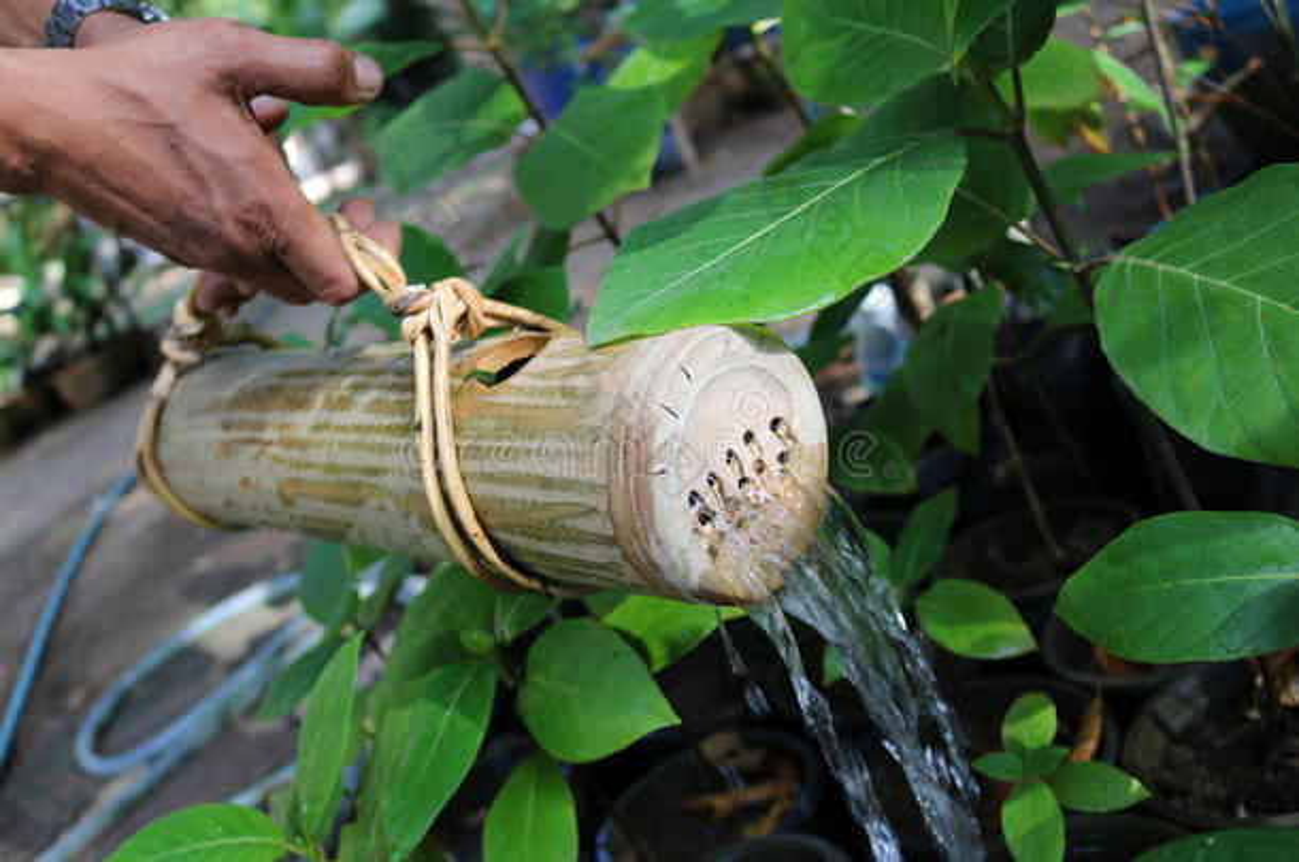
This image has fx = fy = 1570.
### I'd like to know the width of the knotted cord at (431, 390). (in centimetres)
12.6

### What is the distance between the camera and the black plastic pot at (1027, 552) (centimetres)?
109.3

### How far should the jaws open to grab the bamboo watering can at (518, 452) (centimetres)?
9.6

### How far is the bamboo watering can at (518, 452) away from the green leaf at (780, 241) (centimetres)?
13.1

